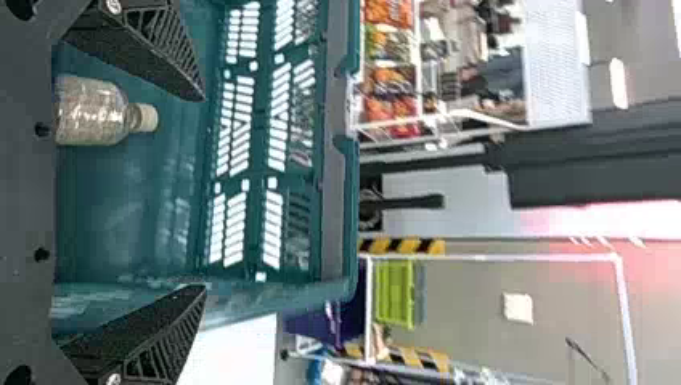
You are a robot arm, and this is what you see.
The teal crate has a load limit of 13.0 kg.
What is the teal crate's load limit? 13.0 kg
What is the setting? indoors, with shelves of colourful packets
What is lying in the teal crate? a clear bottle
What's the z-distance of the basket @ (341, 209) from the camera in m? around 0.39 m
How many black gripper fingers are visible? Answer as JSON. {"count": 2}
